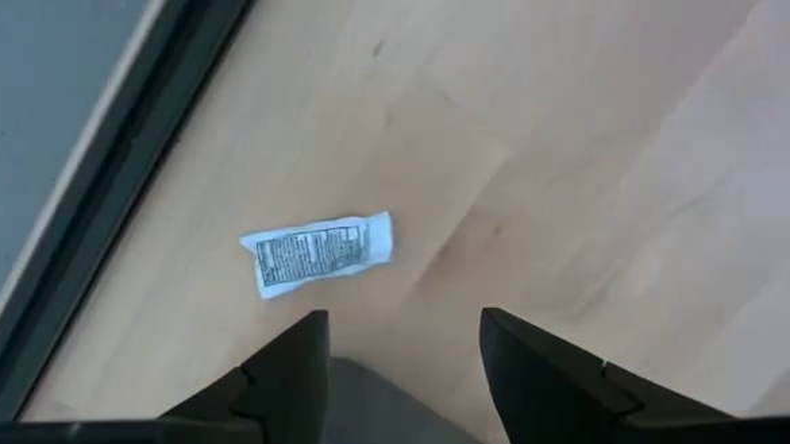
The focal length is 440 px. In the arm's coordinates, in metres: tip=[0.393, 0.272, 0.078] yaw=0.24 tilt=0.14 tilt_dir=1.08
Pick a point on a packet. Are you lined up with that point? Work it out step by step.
Packet: pixel (319, 253)
Going straight down, the gripper lands at: (371, 251)
Gap right in the image ≈ -0.021 m
Gap up in the image ≈ 0.000 m
Image right, in the arm's axes = (cos(yaw), sin(yaw)) = (cos(0.24), sin(0.24)) = (0.971, 0.238)
Image up, in the arm's axes = (-sin(yaw), cos(yaw)) = (-0.238, 0.971)
Move = gap right * image right + gap up * image up = -0.021 * (0.971, 0.238) + 0.000 * (-0.238, 0.971) = (-0.020, -0.005) m
Goal = tip + move = (0.393, 0.272) + (-0.020, -0.005) = (0.373, 0.267) m
Length of the move = sqrt((-0.020)^2 + (-0.005)^2) = 0.021 m
Lined up (within 0.02 m)? 0.021 >= 0.02, so no
